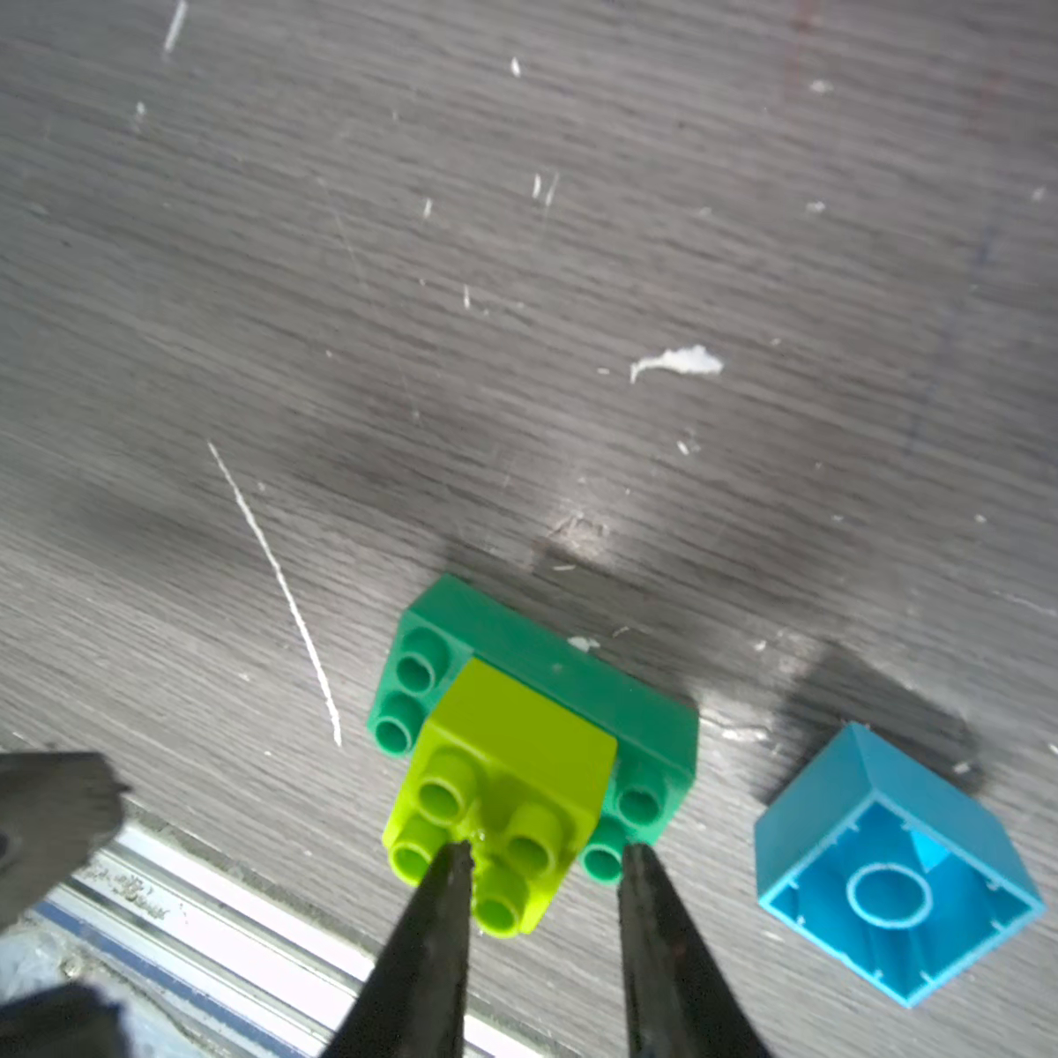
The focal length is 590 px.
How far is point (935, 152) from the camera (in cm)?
8.6
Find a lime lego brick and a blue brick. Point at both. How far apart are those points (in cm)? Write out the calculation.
Lime lego brick: at (508, 777), depth ~ 9.8 cm
Blue brick: at (890, 868), depth ~ 10.6 cm
Offset across the image ~ 7.0 cm
Depth offset = 10.6 - 9.8 = 0.8 cm
Total distance = sqrt(offset across the image**2 + depth offset**2) = sqrt(7.0**2 + 0.8**2) = 7.0 cm
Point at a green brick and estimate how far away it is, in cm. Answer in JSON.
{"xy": [455, 626], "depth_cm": 11.7}
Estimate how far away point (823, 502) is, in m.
0.106
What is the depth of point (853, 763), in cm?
10.4
